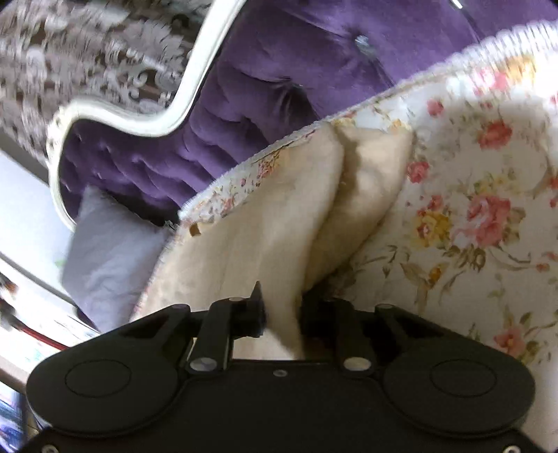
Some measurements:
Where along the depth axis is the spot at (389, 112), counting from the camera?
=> ~6.5 inches
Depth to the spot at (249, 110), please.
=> ~11.4 inches
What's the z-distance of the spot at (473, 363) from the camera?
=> ~1.8 inches
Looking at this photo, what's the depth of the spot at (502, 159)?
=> ~3.5 inches
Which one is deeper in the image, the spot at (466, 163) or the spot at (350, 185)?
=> the spot at (350, 185)
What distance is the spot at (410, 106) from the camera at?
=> ~6.0 inches
